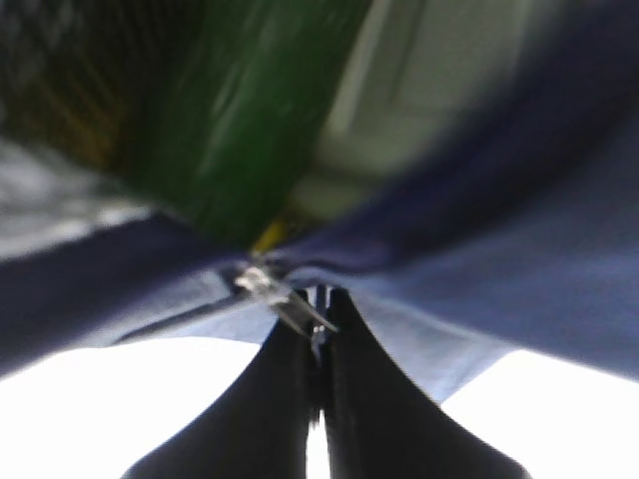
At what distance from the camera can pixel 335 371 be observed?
84 millimetres

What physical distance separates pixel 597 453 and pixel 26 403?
0.768 feet

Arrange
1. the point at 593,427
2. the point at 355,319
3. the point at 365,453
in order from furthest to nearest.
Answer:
1. the point at 593,427
2. the point at 355,319
3. the point at 365,453

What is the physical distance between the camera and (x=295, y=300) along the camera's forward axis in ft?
0.359

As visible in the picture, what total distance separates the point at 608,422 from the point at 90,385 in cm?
21.1

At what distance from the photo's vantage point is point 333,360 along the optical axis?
0.284 ft

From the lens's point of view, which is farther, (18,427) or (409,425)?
(18,427)

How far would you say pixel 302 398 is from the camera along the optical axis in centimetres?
7.5

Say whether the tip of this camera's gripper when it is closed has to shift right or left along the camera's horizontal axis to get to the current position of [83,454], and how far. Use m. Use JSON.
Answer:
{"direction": "left", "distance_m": 0.098}

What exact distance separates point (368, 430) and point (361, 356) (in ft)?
0.070

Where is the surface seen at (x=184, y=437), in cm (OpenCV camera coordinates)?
(-1.8, 2.8, 6.5)

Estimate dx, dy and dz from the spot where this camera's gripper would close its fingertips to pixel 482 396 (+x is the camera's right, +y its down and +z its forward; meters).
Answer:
(0.066, 0.045, 0.076)

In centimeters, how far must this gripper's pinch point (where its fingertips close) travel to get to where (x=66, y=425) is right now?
15.2

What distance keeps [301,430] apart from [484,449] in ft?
0.077

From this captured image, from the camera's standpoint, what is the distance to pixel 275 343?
0.091 meters

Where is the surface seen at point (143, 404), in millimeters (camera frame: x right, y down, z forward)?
(-75, 77, 208)

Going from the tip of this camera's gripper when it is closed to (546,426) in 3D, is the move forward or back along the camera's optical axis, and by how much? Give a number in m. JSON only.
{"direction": "forward", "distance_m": 0.071}

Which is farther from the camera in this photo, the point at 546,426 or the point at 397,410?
the point at 546,426

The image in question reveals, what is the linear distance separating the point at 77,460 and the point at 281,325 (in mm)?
164

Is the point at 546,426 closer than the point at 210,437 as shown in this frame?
No

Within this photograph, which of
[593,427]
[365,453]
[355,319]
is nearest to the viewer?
[365,453]

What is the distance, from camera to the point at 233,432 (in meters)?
0.065

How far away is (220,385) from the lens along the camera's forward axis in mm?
205

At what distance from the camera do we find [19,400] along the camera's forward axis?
0.214m

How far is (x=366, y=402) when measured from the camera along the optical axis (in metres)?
0.073

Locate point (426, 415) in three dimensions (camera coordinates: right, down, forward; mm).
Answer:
(15, 27, 70)

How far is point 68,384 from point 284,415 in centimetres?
18.3
